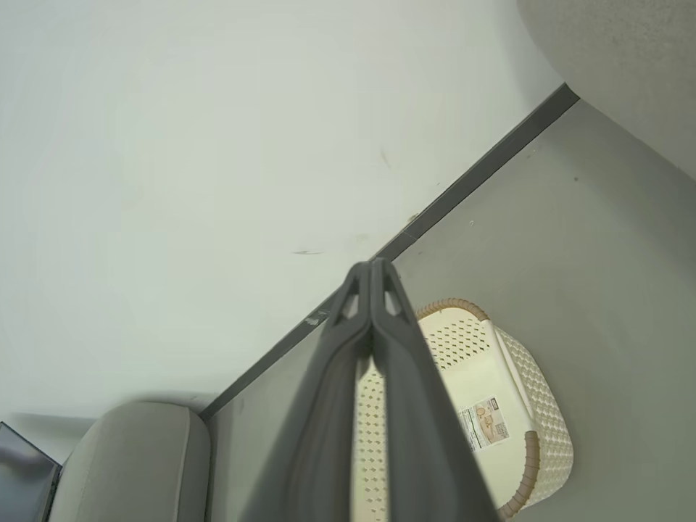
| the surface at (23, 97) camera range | 43.9 cm |
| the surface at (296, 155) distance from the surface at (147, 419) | 91.7 cm |
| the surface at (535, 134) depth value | 58.4 cm |
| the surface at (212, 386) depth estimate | 114.7 cm |
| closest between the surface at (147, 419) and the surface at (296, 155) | the surface at (296, 155) |
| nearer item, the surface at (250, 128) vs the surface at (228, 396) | the surface at (250, 128) |
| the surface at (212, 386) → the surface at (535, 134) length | 110.3 cm |
